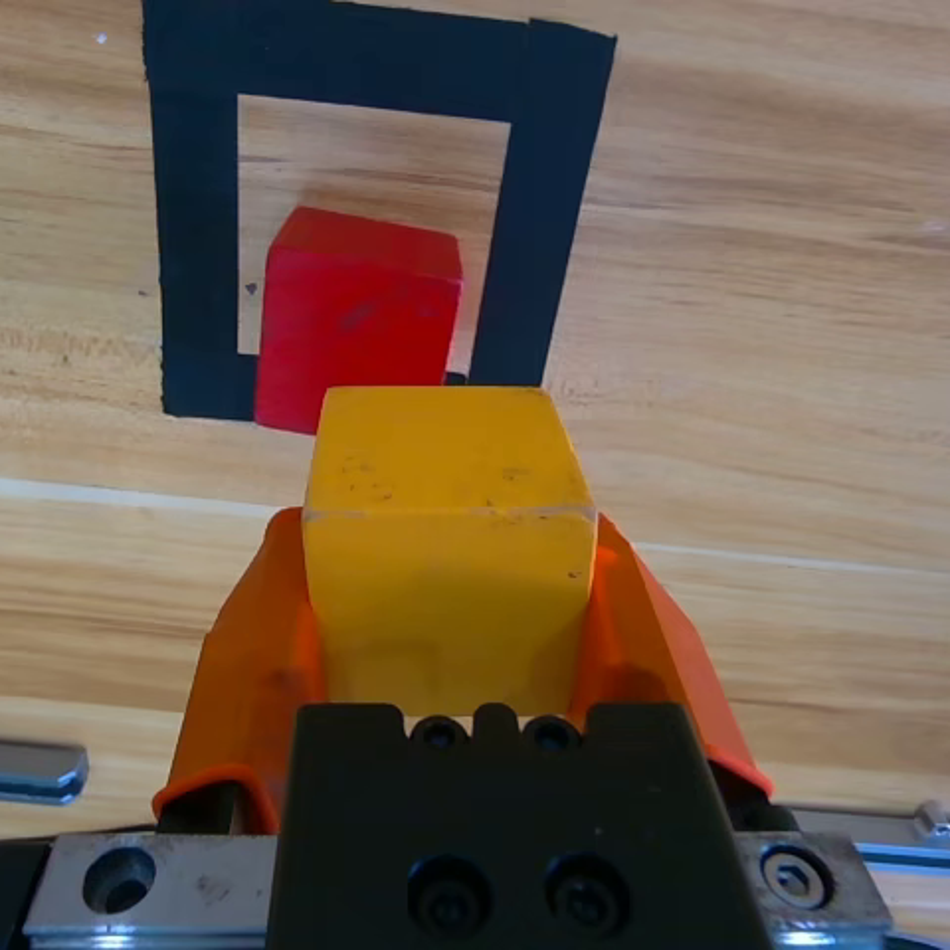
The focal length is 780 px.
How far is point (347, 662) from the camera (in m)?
0.122
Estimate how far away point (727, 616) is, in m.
0.250
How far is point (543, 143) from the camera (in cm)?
17.8
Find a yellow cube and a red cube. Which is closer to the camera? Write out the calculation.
Yellow cube: at (450, 515), depth ≈ 10.9 cm
Red cube: at (361, 295), depth ≈ 15.5 cm
Compare the depths: 10.9 < 15.5
Closer to the camera: yellow cube
